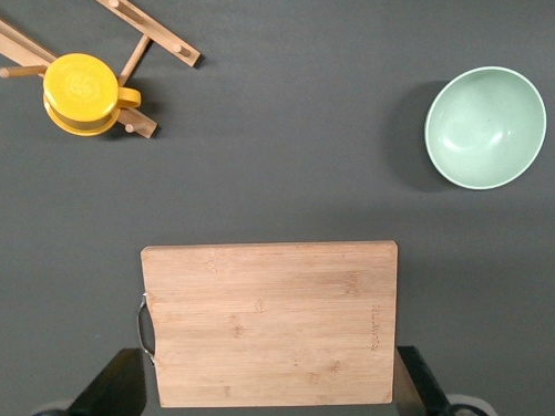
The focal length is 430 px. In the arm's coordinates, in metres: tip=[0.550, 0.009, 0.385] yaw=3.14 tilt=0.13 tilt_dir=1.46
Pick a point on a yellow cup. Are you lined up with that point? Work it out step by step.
Yellow cup: at (84, 96)
Spot straight below the gripper: (294, 195)
Error right in the picture ≈ -0.198 m
Error up in the picture ≈ 0.122 m
Picture right, in the arm's axes = (cos(yaw), sin(yaw)) = (cos(3.14), sin(3.14)) = (-1.000, 0.002)
Picture up, in the arm's axes = (-sin(yaw), cos(yaw)) = (-0.002, -1.000)
Move = error right × picture right + error up × picture up = -0.198 × (-1.000, 0.002) + 0.122 × (-0.002, -1.000) = (0.198, -0.122) m
New position = tip + move = (0.550, 0.009) + (0.198, -0.122) = (0.748, -0.113) m
Length of the move = √(0.198² + (-0.122)²) = 0.233 m
Lined up (within 0.02 m)? 0.233 ≥ 0.02, so no
